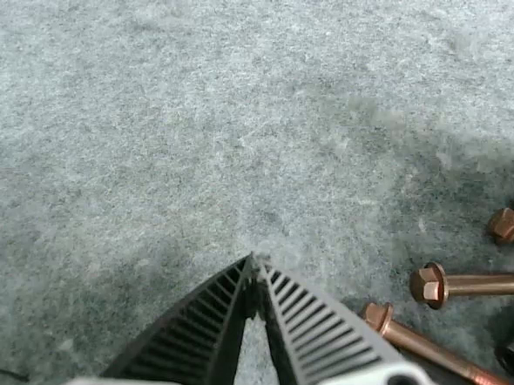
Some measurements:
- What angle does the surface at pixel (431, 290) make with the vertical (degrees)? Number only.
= 61
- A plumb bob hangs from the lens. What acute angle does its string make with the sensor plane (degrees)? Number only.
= 59
